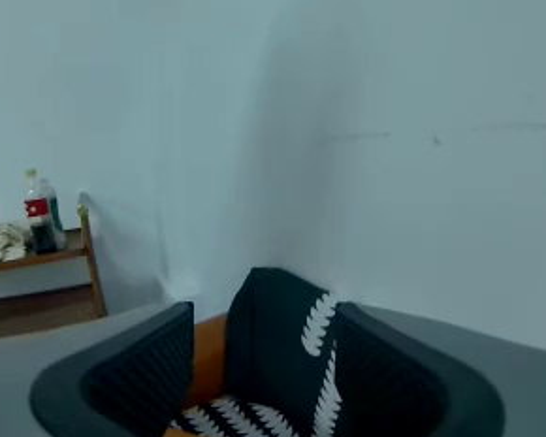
Along the camera's viewing axis, point x=204, y=162 is 0.80 meters out.
Weighing point x=394, y=95 against point x=76, y=121 for camera distance, the nearer is point x=394, y=95.
From the viewpoint of this photo, point x=127, y=178 is 1.00 meters away.
Point x=247, y=34 is at a depth of 0.55 meters.
Looking at point x=258, y=221 and point x=369, y=247, the camera sits closer to point x=369, y=247.
